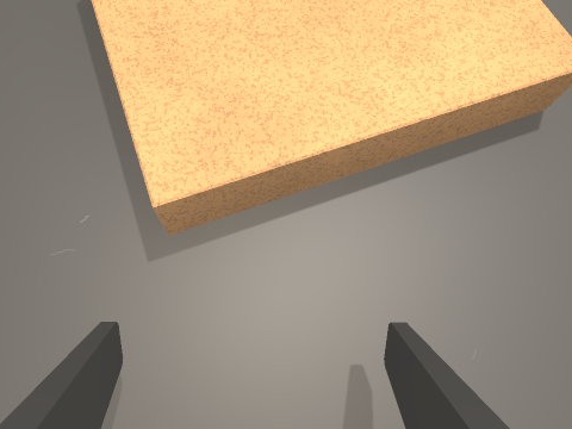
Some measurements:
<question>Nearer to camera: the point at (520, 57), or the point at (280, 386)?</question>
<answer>the point at (280, 386)</answer>
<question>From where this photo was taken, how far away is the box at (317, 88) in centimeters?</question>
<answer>roughly 15.1 cm</answer>
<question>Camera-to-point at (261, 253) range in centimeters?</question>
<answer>roughly 15.7 cm</answer>
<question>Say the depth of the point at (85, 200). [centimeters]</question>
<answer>roughly 15.9 cm</answer>
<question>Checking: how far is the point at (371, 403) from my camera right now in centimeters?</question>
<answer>roughly 14.2 cm</answer>
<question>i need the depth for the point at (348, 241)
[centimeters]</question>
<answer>roughly 16.2 cm</answer>
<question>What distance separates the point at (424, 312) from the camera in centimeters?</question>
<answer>roughly 15.4 cm</answer>
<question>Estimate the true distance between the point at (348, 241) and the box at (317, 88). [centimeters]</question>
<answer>roughly 5.8 cm</answer>
